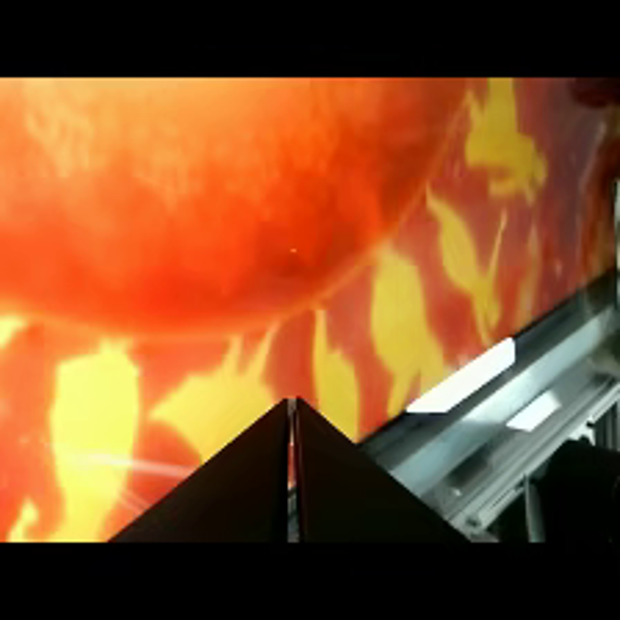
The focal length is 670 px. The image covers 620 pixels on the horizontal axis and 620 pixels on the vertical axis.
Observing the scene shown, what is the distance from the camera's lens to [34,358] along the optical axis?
35.5cm

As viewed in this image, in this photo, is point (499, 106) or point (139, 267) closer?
point (139, 267)

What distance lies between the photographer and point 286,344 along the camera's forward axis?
471mm

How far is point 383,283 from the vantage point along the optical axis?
52.8 cm

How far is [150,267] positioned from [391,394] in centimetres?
26.1

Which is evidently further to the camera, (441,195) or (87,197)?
(441,195)

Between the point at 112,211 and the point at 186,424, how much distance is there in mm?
146

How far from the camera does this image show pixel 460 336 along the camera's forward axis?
0.618 m

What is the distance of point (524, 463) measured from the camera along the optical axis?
697 mm

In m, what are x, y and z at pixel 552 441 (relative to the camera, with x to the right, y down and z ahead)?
(0.287, 0.132, 0.724)

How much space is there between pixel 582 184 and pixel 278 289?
0.426 m

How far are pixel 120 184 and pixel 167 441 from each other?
0.162 metres

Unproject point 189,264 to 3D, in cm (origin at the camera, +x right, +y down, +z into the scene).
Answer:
(-6.0, -3.4, 40.5)

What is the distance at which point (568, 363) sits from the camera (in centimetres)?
75.1

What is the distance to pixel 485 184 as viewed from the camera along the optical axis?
0.592m

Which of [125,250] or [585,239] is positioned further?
[585,239]

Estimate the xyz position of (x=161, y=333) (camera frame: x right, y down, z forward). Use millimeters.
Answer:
(-77, 8, 402)

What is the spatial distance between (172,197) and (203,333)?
8.8 centimetres

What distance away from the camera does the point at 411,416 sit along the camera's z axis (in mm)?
594

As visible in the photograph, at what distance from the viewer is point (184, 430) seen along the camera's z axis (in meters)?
0.428

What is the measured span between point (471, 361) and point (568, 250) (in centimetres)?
18.9
